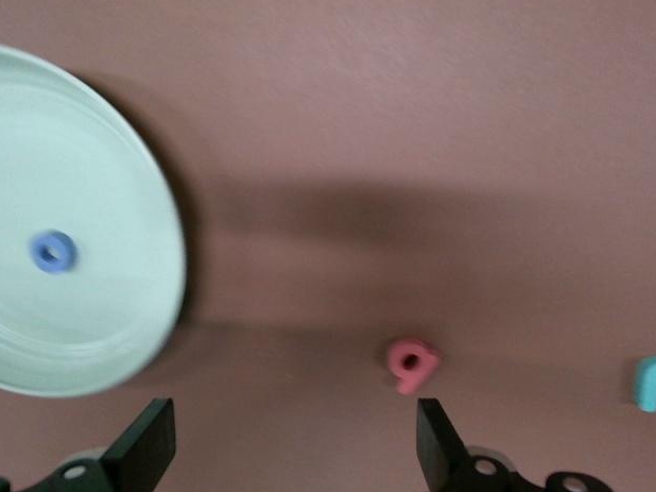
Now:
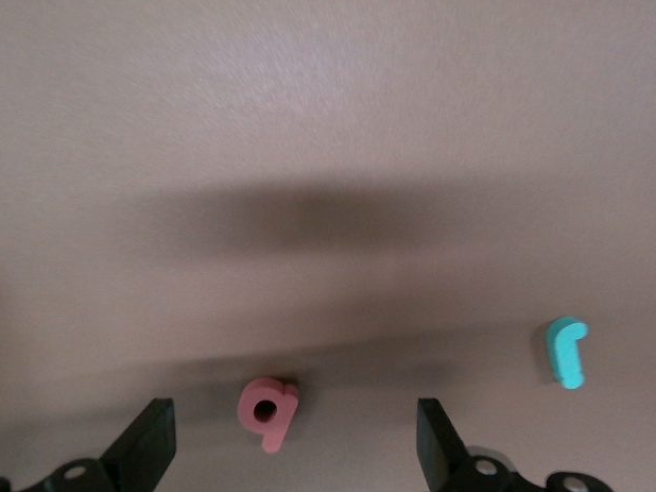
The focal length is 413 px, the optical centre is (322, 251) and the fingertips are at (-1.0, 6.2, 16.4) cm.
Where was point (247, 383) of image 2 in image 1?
[401, 338]
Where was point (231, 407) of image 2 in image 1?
[384, 353]
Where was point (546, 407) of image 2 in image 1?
[618, 421]
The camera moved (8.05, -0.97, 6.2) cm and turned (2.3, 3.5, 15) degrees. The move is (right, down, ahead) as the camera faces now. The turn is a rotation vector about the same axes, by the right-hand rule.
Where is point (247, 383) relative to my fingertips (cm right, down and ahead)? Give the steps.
Same point in image 1: (401, 338)
Lens distortion: small
Without the rotation = (401, 338) rotated by (-2.3, -3.5, -15) degrees = (398, 334)
Parallax in x = 398 - 247 = 151 px
Pixels from centre = 398 - 322 = 76 px
Depth = (focal length · move right - pixels from centre · move ahead) / parallax = (413 · 8.05 - 76 · 6.2) / 151 = (3324.65 - 471.2) / 151 = 2853.45 / 151 = 18.9 cm
Right of the camera = (x - centre x) · depth / focal length = (247 - 322) · 18.9 / 413 = -3.4 cm
Down from the camera = (y - centre y) · depth / focal length = (383 - 251) · 18.9 / 413 = 6.0 cm
Offset = (right, down, depth) - fingertips = (-3.4, 6.0, 18.9) - (-1.0, 6.2, 16.4) = (-2.4, -0.2, 2.5) cm
Between the fingers? no
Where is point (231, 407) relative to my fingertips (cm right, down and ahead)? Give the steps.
Same point in image 1: (384, 353)
Lens distortion: small
Without the rotation = (384, 353) rotated by (-2.3, -3.5, -15) degrees = (386, 353)
Parallax in x = 386 - 231 = 155 px
Pixels from centre = 386 - 322 = 64 px
Depth = (focal length · move right - pixels from centre · move ahead) / parallax = (413 · 8.05 - 64 · 6.2) / 155 = (3324.65 - 396.8) / 155 = 2927.85 / 155 = 18.9 cm
Right of the camera = (x - centre x) · depth / focal length = (231 - 322) · 18.9 / 413 = -4.2 cm
Down from the camera = (y - centre y) · depth / focal length = (407 - 251) · 18.9 / 413 = 7.1 cm
Offset = (right, down, depth) - fingertips = (-4.2, 7.1, 18.9) - (-1.0, 6.2, 16.4) = (-3.2, 0.9, 2.5) cm
Between the fingers? no
